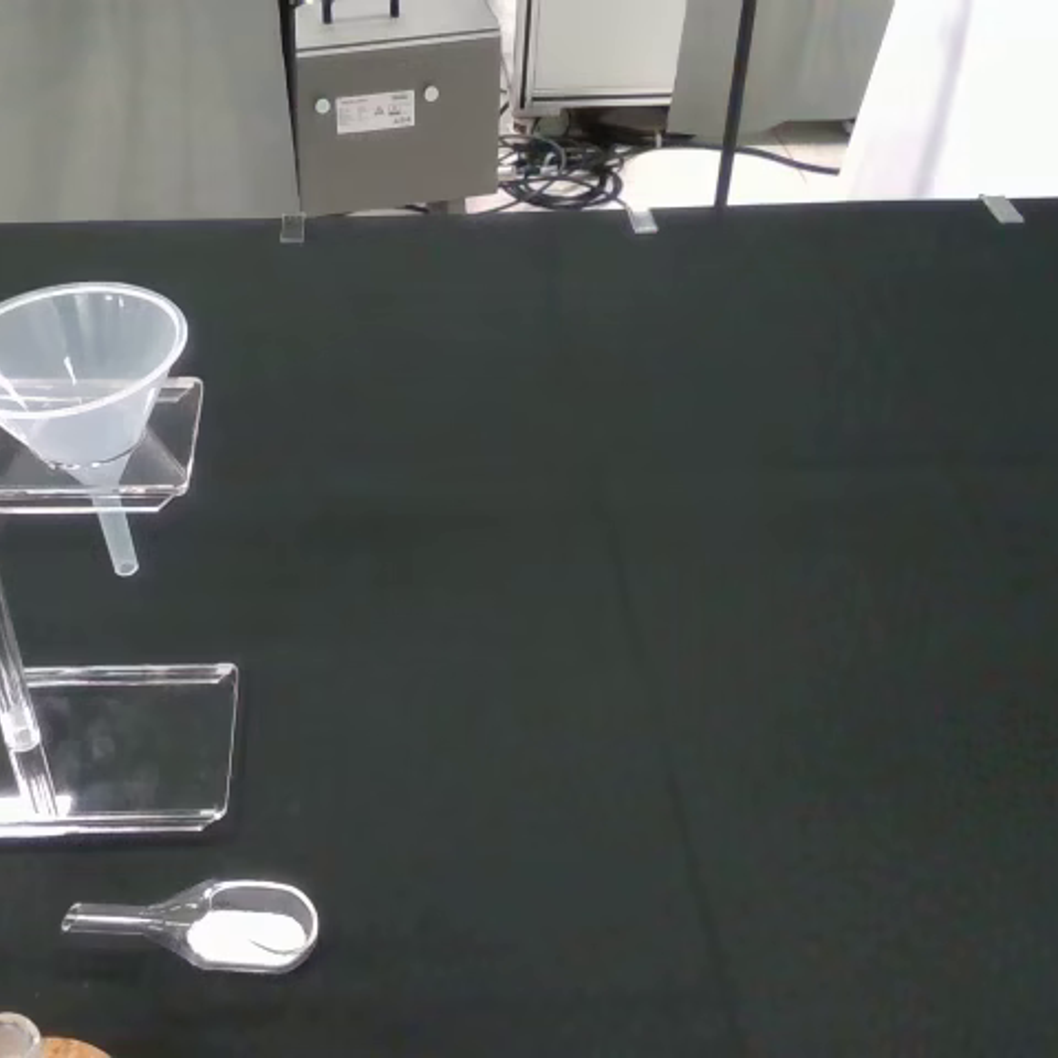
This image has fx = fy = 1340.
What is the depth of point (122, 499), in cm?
50.2
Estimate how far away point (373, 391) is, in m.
0.875
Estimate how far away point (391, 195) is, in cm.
179.8
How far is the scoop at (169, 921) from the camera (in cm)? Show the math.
Actual span ≈ 10.7 cm
Endpoints: (67, 915), (318, 931)
Span in the image = sqrt((318 - 67)^2 + (931 - 915)^2) = 252 px
Depth = focal length * actual span / span in the image = 1340 * 10.7 / 252 = 56.9 cm
